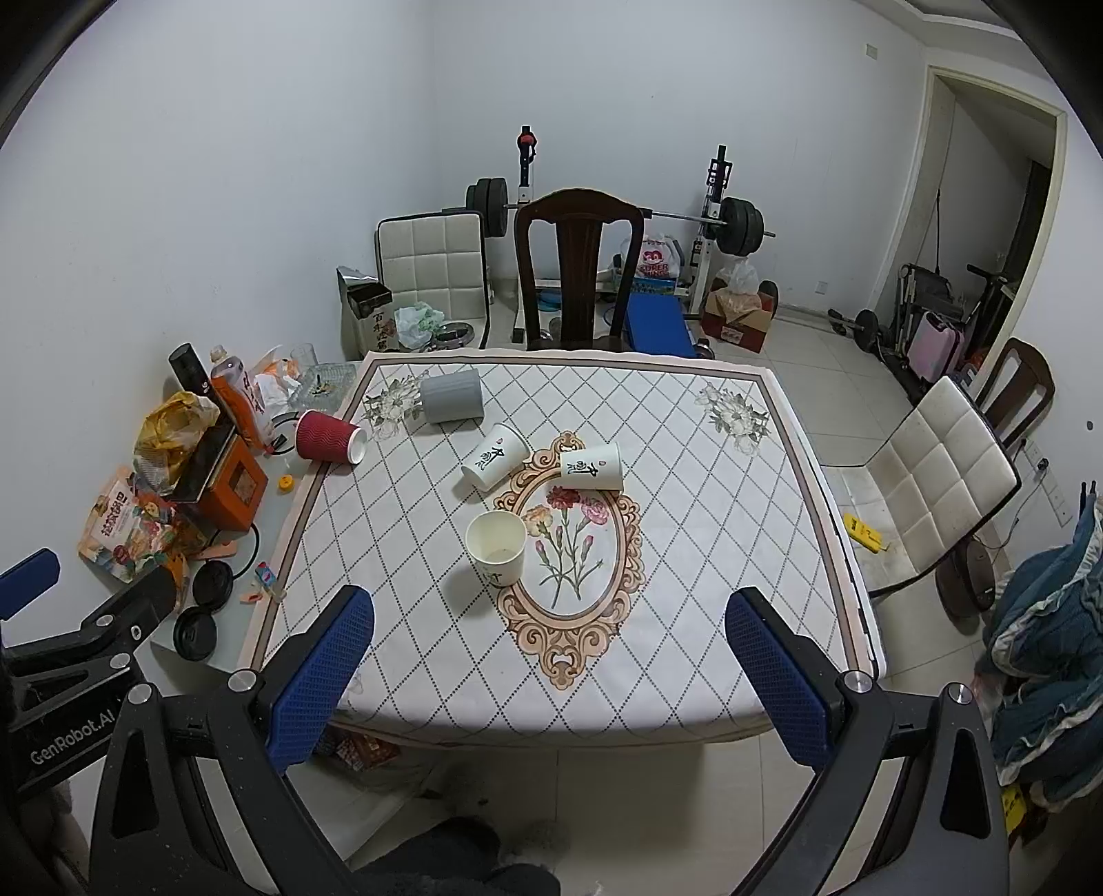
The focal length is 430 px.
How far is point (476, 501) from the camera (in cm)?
63.8
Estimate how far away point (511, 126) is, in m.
1.701
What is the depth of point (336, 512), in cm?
61.9
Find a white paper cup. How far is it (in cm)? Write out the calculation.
Location: (496, 536)
Edge pixels: (464, 544), (524, 551)
Size in pixels = sqrt((524 - 464)**2 + (551 - 544)**2) = 60 px
Real size ~ 7.6 cm
Distance = focal length * real size / size in pixels = 430 * 7.6 / 60 = 54.5 cm
